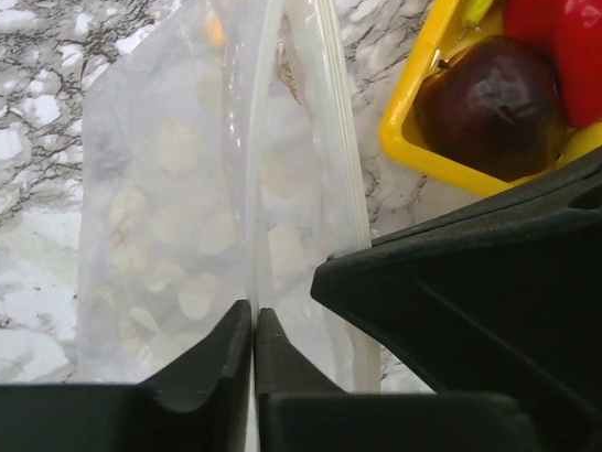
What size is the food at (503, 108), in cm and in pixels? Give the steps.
Real span ≈ 8.3 cm
Edge pixels: (430, 77), (566, 135)
Apparent span = √((566 − 430)² + (135 − 77)²) = 148 px
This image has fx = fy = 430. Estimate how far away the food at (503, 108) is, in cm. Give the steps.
Distance = focal length × real span / apparent span = 430 × 8.3 / 148 = 24.1 cm
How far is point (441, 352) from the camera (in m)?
0.111
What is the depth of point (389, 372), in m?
0.322
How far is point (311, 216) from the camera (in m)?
0.313
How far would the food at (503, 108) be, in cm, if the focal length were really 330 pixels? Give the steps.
Distance = focal length × real span / apparent span = 330 × 8.3 / 148 = 18.5 cm
